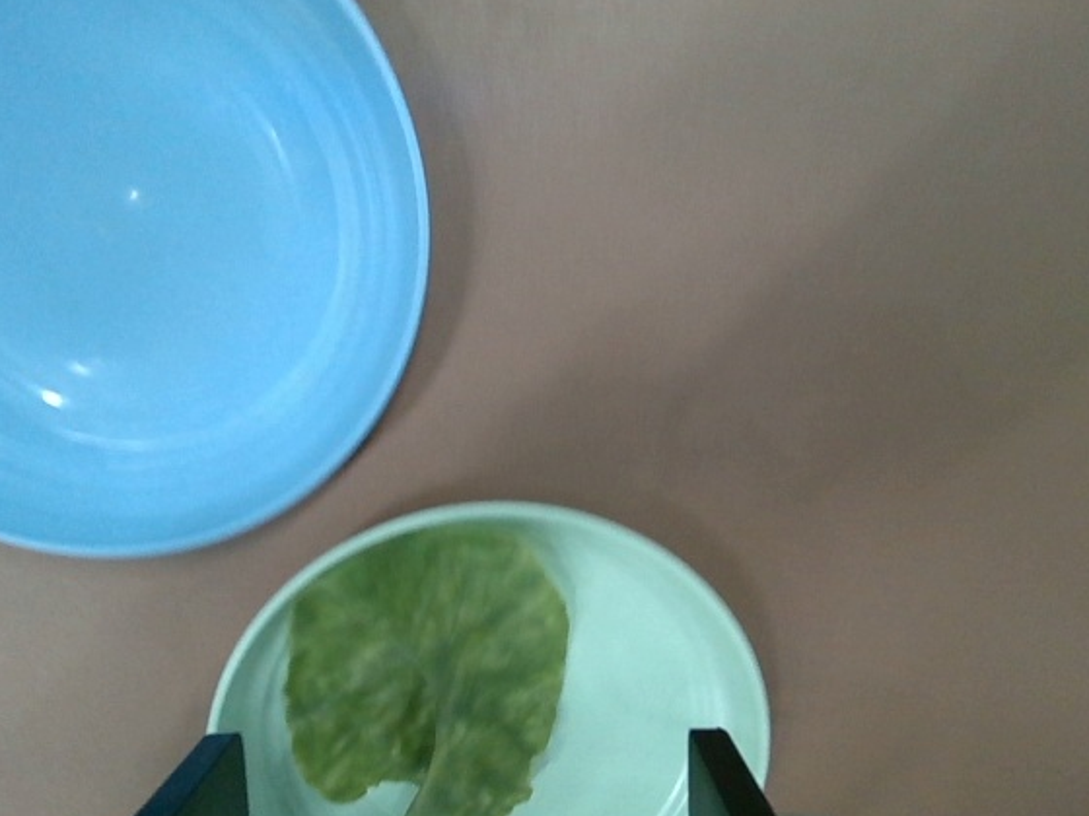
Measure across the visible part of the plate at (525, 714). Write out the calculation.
Real span ~ 19.3 cm
Edges: (210, 714), (767, 714)
Apparent span = 767 - 210 = 557 px
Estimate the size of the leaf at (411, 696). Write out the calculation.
Real span ~ 11.4 cm
Edges: (308, 782), (551, 582)
Apparent span = sqrt((551 - 308)**2 + (782 - 582)**2) = 315 px
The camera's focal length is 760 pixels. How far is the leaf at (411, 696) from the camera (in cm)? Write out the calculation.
Depth = focal length * real span / apparent span = 760 * 11.4 / 315 = 27.5 cm
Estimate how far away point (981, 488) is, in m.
0.281
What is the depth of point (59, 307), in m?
0.236
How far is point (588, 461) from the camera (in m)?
0.268
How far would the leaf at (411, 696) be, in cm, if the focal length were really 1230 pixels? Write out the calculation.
Depth = focal length * real span / apparent span = 1230 * 11.4 / 315 = 44.5 cm
